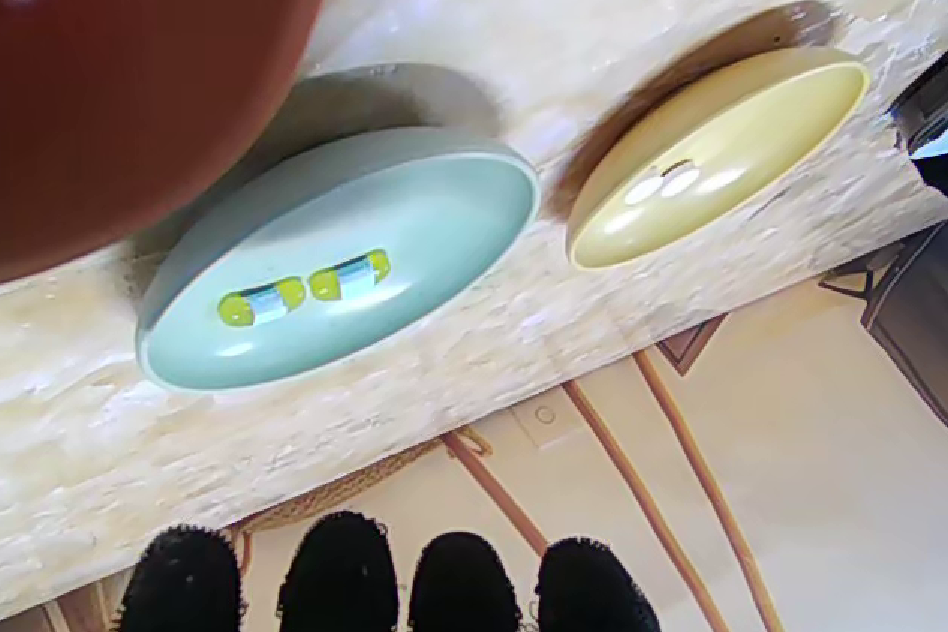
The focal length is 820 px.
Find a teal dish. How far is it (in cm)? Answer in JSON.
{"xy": [364, 231], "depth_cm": 19.6}
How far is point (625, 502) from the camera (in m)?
0.589
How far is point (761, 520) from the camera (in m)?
0.614
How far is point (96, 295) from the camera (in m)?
0.184
